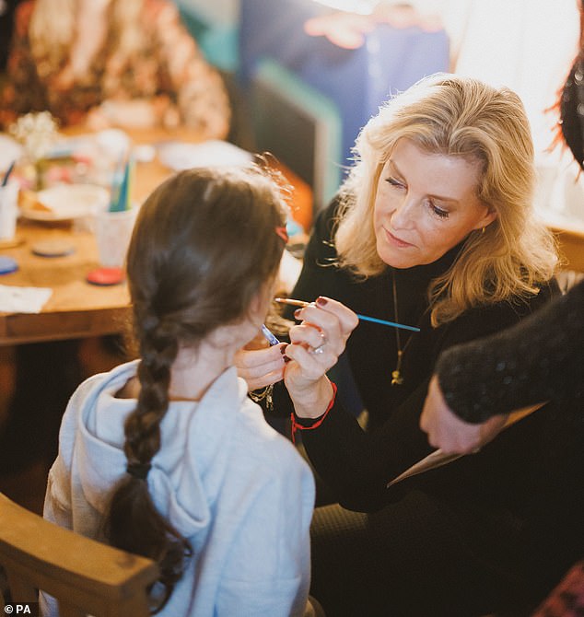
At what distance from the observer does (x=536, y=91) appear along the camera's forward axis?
1.92 metres

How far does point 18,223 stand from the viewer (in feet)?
6.86

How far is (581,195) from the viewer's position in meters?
1.85

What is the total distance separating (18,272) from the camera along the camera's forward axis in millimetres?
1752

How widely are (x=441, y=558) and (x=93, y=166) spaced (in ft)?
6.17

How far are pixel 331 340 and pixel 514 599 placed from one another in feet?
2.06

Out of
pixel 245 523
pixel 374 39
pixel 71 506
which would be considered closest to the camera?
pixel 245 523

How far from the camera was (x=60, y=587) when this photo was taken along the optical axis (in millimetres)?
729

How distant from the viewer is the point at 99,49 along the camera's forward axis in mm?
3207

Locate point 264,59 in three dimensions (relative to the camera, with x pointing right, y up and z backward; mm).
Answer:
(-123, 1129, -3029)

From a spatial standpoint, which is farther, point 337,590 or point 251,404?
point 337,590

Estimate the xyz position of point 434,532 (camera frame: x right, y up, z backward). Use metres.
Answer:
(0.28, -0.45, -1.33)

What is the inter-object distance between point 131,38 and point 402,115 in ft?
7.75

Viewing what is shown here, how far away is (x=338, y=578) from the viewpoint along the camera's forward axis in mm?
1309

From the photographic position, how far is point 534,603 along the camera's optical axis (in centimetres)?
103

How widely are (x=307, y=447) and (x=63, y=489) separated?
0.43 meters

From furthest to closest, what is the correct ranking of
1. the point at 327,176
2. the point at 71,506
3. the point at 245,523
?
the point at 327,176, the point at 71,506, the point at 245,523

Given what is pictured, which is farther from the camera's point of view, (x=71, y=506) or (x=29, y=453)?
(x=29, y=453)

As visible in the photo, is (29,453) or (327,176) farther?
(327,176)

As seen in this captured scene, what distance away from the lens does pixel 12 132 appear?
2.40m

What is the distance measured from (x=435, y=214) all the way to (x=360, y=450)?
1.54 ft

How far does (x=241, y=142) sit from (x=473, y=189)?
2219 millimetres

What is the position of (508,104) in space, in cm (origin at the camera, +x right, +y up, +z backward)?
(40, 38, -125)
